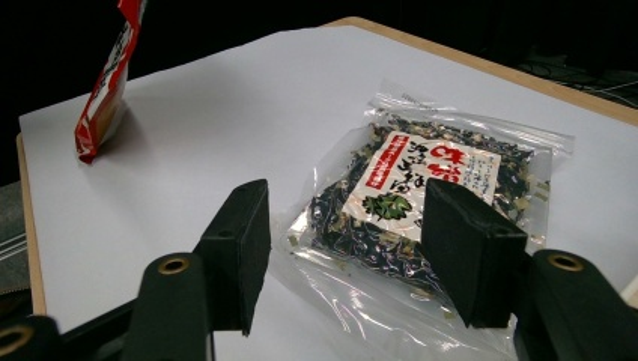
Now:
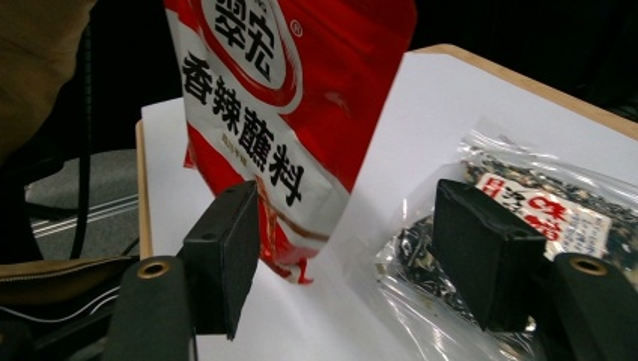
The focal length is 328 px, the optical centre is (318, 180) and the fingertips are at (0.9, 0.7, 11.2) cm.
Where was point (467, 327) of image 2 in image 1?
[381, 280]
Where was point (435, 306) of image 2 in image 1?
[349, 266]
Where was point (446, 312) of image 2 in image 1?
[360, 270]
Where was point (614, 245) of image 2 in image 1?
[504, 179]
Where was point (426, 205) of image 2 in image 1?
[336, 170]
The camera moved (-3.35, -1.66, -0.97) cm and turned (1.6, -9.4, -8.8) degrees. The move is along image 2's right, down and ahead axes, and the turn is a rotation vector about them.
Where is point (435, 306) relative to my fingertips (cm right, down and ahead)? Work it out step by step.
Match in image 1: (349, 266)
Lens distortion: small
Corrected for the turn = (349, 266) rotated by (-1.6, 9.4, 8.8) degrees = (390, 286)
Shift in x = 390 − 435 = -45 px
Pixels from centre = 390 − 318 = 72 px
Depth = (focal length × move right − pixels from centre × move ahead) ÷ shift = (328 × (-3.35) − 72 × (-0.97)) ÷ (-45) = (-1098.8 − (-69.84)) ÷ (-45) = -1028.96 ÷ (-45) = 22.9 cm
Right of the camera = (x − centre x) × depth ÷ focal length = (435 − 318) × 22.9 ÷ 328 = 8.2 cm
Down from the camera = (y − centre y) × depth ÷ focal length = (306 − 180) × 22.9 ÷ 328 = 8.8 cm
Offset = (right, down, depth) − fingertips = (8.2, 8.8, 22.9) − (0.9, 0.7, 11.2) = (7.3, 8.1, 11.7) cm
Between the fingers? no
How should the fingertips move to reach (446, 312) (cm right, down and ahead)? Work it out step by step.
Match in image 1: (360, 270)
Lens distortion: small
Corrected for the turn = (360, 270) rotated by (-1.6, 9.4, 8.8) degrees = (401, 293)
Shift in x = 401 − 446 = -45 px
Pixels from centre = 401 − 318 = 83 px
Depth = (focal length × move right − pixels from centre × move ahead) ÷ shift = (328 × (-3.35) − 83 × (-0.97)) ÷ (-45) = (-1098.8 − (-80.51)) ÷ (-45) = -1018.29 ÷ (-45) = 22.6 cm
Right of the camera = (x − centre x) × depth ÷ focal length = (446 − 318) × 22.6 ÷ 328 = 8.8 cm
Down from the camera = (y − centre y) × depth ÷ focal length = (312 − 180) × 22.6 ÷ 328 = 9.1 cm
Offset = (right, down, depth) − fingertips = (8.8, 9.1, 22.6) − (0.9, 0.7, 11.2) = (7.9, 8.4, 11.4) cm
Between the fingers? no
